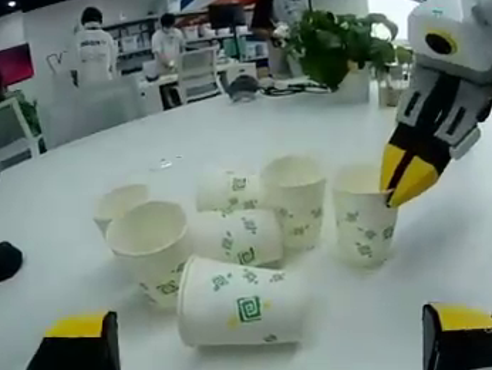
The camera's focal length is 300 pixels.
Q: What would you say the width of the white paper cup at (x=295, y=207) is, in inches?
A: 2.2
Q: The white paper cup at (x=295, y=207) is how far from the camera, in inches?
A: 11.1
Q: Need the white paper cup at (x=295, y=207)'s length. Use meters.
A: 0.100
